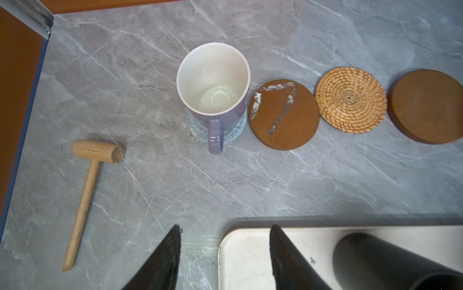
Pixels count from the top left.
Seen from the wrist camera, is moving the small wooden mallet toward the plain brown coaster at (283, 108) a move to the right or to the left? Right
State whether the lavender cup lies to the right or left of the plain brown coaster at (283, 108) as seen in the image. Left
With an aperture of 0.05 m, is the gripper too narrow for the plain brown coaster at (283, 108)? Yes
